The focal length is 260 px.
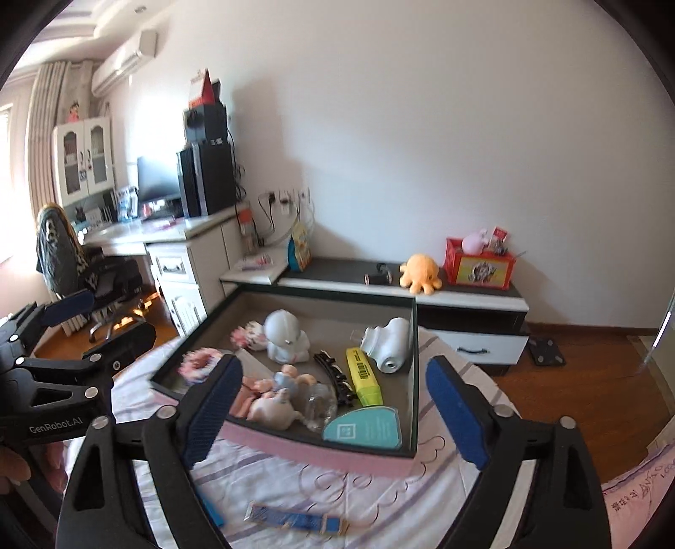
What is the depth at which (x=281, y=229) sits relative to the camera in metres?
1.418

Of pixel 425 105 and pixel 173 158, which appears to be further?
pixel 173 158

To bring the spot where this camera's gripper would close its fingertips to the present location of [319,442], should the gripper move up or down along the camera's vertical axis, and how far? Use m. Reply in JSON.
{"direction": "down", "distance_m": 0.085}

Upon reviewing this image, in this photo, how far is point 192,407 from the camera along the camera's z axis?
70mm

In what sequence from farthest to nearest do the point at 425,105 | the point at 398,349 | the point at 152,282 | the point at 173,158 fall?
the point at 152,282 → the point at 173,158 → the point at 425,105 → the point at 398,349

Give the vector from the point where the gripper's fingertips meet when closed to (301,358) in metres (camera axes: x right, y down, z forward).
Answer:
(-0.041, 0.051, 0.191)

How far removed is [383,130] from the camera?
42.56 inches

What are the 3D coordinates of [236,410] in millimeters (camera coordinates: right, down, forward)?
(-96, 120, 226)

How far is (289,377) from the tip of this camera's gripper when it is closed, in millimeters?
144

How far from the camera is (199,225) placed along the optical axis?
3.374ft

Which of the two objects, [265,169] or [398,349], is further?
[265,169]

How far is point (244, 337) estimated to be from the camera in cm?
34.2

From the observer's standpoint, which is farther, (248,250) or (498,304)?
(248,250)

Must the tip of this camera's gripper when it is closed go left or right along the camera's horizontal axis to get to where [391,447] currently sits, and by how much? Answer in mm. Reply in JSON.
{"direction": "right", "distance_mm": 44}

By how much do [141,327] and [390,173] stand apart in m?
1.272

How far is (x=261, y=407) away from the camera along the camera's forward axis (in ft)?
0.717

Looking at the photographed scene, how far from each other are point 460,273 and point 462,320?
0.728ft

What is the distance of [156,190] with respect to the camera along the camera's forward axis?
130.4cm

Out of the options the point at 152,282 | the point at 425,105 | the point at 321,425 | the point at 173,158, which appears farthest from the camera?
the point at 152,282

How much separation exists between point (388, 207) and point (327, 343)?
3.482ft

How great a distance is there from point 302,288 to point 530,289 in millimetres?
1514

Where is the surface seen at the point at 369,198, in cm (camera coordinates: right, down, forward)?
(18.7, -46.1, 125.6)

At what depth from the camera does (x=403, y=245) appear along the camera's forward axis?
1331mm

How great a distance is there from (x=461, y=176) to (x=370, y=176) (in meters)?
0.464

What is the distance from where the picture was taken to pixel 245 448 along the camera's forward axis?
8.74 inches

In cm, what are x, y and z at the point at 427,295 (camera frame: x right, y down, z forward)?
(40.3, 2.8, 106.3)

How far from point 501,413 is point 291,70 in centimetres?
154.2
